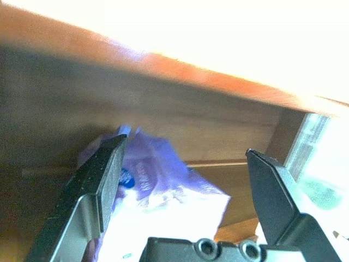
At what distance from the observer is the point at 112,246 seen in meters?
0.13

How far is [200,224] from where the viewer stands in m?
0.17

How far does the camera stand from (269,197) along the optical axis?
0.09 meters

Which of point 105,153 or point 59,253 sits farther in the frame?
point 105,153

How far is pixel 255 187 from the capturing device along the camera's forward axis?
0.10 metres

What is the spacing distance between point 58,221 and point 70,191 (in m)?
0.01

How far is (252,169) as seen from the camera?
108 mm

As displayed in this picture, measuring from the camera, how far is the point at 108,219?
84 mm

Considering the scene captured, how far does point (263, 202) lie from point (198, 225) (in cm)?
8.5

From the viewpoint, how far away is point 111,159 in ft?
0.28

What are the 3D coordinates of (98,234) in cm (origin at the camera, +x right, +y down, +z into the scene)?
(-2.7, 3.7, 7.7)

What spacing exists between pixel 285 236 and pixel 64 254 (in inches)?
2.88

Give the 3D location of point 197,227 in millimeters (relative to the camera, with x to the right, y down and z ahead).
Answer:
(18, 74, 165)

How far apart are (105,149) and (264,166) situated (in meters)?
0.07

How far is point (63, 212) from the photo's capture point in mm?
63

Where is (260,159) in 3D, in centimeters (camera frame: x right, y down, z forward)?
(4.1, 1.3, 10.1)

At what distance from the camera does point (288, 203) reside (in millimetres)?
74

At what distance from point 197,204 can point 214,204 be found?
0.72 inches
